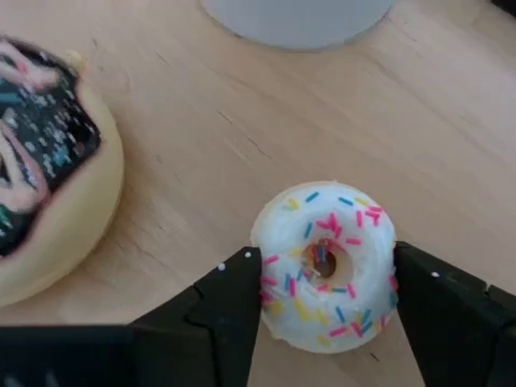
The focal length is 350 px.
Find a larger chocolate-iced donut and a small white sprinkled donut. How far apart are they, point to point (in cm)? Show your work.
Larger chocolate-iced donut: at (13, 161), depth ~ 8.3 cm
Small white sprinkled donut: at (323, 258), depth ~ 9.8 cm
Gap across the image ~ 8.0 cm
Depth gap = 9.8 - 8.3 = 1.5 cm
Total distance = sqrt(gap across the image**2 + depth gap**2) = sqrt(8.0**2 + 1.5**2) = 8.1 cm
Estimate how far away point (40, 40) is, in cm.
12.5
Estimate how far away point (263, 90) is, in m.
0.12
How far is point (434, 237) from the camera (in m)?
0.11
